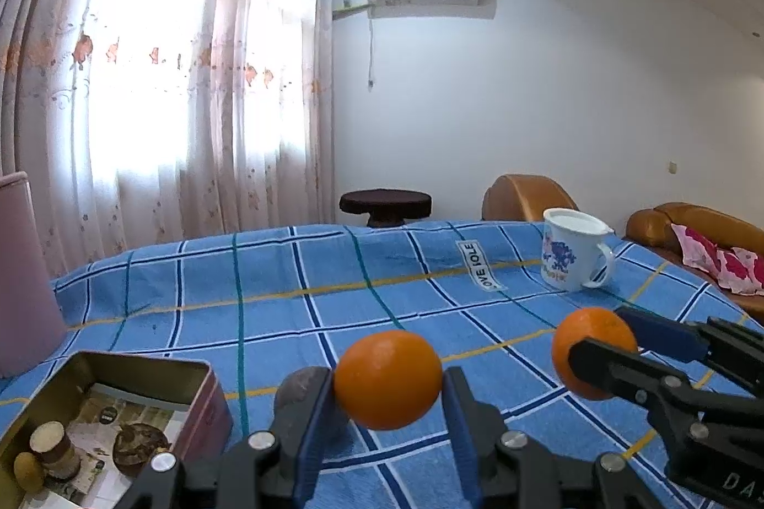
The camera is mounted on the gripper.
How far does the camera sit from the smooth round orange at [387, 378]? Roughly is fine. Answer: About 10cm.
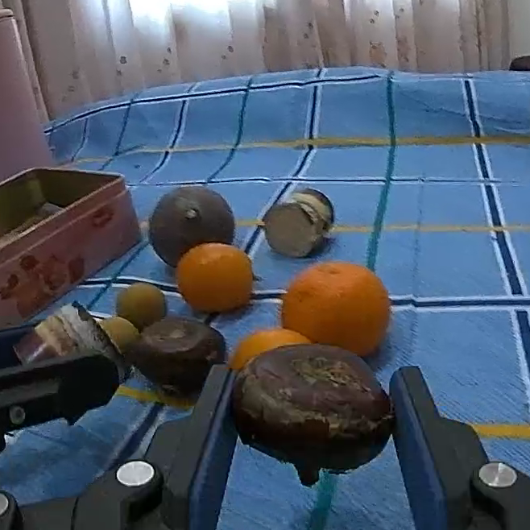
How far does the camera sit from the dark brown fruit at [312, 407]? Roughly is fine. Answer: About 10cm.
